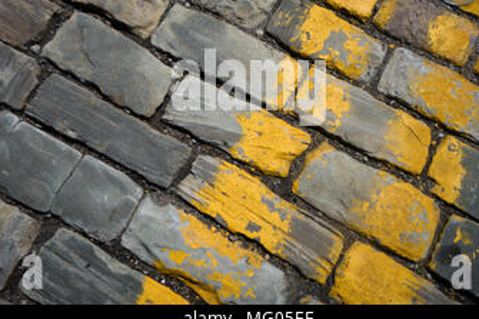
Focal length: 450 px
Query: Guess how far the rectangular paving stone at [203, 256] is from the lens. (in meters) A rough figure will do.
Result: 0.58 m.
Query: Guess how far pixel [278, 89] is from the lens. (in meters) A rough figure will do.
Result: 0.66 m.
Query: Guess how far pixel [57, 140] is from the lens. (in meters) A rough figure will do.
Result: 0.61 m.
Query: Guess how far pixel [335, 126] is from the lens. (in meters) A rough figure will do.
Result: 0.65 m.
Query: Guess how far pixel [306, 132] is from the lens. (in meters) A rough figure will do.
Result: 0.65 m.
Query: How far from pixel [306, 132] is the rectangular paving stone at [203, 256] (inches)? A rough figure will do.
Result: 9 in.
